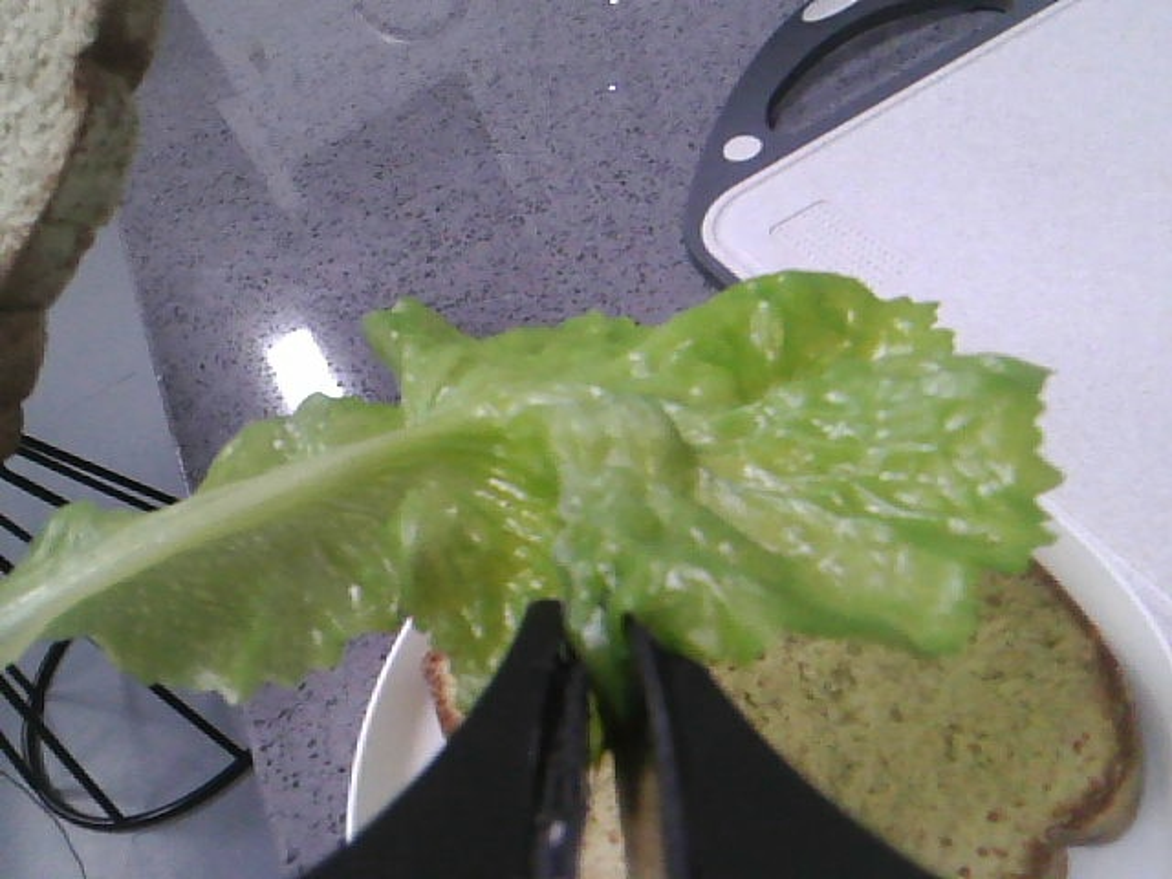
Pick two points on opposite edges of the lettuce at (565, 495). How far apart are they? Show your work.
True span: about 14.6 cm
Endpoints: (45, 531), (1046, 463)
Span in the image = sqrt((1046 - 45)^2 + (531 - 463)^2) = 1003 px
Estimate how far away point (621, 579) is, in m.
0.107
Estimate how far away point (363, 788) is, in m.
0.220
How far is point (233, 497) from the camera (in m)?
0.136
